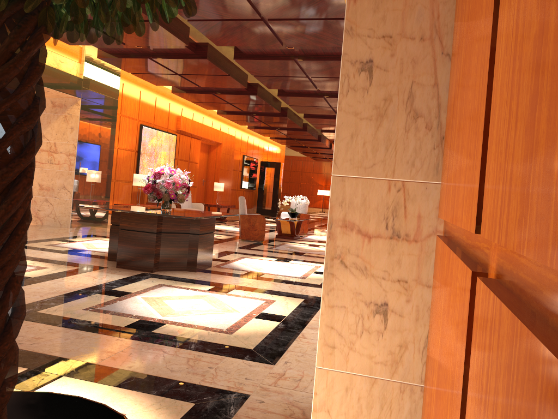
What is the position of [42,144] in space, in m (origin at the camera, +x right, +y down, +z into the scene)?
(-5.09, -0.98, 10.41)

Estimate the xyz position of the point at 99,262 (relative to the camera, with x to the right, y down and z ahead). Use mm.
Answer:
(-2385, 955, 6415)

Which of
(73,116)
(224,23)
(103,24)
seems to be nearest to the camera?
(103,24)

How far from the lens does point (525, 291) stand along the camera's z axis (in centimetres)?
45

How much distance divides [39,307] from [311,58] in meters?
5.49

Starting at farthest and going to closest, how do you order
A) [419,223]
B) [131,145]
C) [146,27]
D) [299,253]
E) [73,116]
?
[131,145], [73,116], [299,253], [146,27], [419,223]

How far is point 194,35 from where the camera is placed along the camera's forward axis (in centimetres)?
987

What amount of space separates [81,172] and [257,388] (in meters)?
8.80

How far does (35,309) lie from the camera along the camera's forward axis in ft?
13.0

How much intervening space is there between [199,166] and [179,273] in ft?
37.5

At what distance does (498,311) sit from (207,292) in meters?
4.90

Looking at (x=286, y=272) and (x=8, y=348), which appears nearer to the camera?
(x=8, y=348)

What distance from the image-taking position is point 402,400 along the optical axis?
1432 millimetres

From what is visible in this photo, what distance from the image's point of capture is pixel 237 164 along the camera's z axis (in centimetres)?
1996

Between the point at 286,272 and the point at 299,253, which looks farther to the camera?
the point at 299,253

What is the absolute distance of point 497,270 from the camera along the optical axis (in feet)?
1.90

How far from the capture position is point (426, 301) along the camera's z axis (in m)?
1.42

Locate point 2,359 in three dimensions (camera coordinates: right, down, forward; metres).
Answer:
(-0.32, 0.20, 0.56)

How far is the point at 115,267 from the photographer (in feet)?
20.1

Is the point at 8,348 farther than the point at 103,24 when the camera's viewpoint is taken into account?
No

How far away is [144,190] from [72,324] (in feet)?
9.90

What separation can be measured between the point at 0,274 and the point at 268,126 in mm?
15704

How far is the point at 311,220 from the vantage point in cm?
2164
